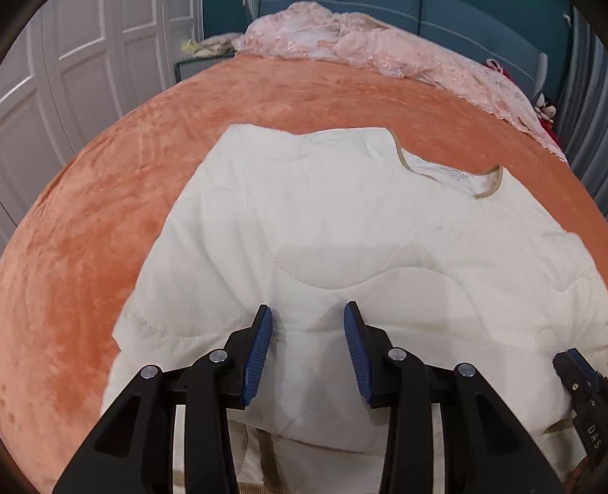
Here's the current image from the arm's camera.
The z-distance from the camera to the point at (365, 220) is 154mm.
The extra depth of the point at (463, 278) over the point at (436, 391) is 82mm.
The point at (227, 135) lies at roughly 192mm from the camera.
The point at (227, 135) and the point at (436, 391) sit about 228mm from each other.
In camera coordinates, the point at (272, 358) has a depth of 108mm.
